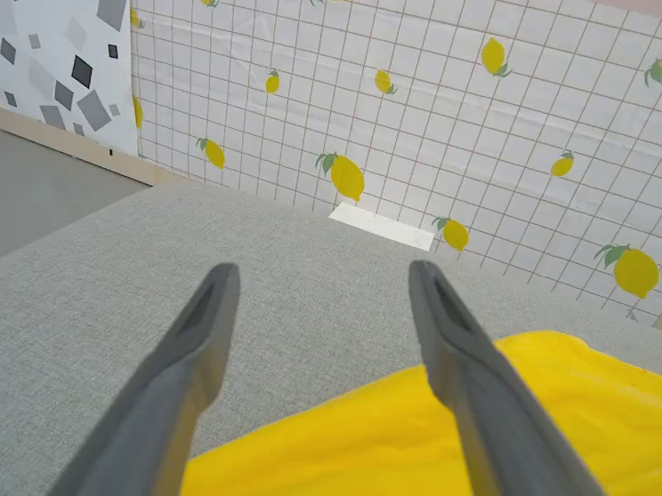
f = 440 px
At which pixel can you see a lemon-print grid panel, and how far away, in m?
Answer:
[452, 101], 0.812 meters
